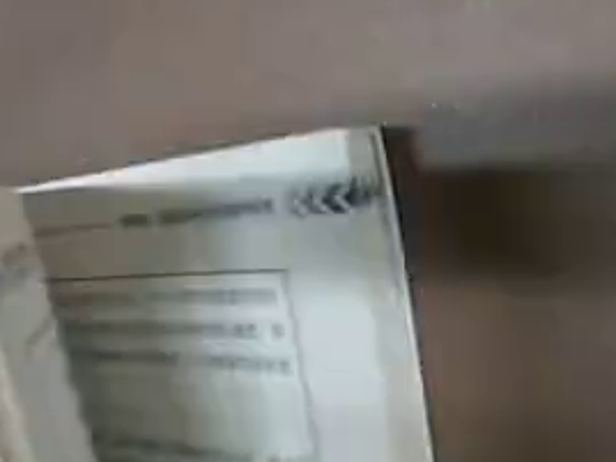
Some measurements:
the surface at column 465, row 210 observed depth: 14.8 centimetres
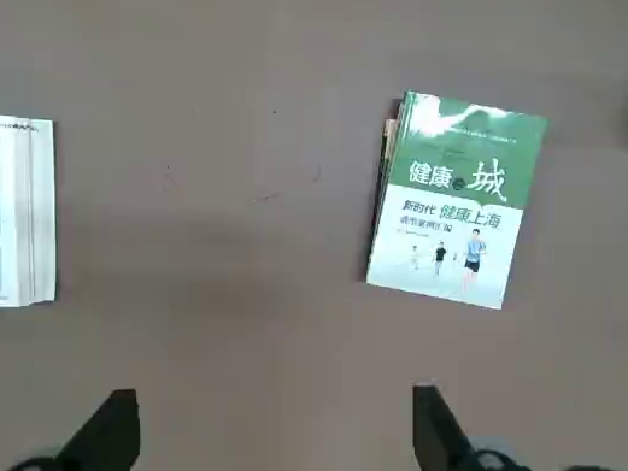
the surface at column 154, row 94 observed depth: 58.8 centimetres
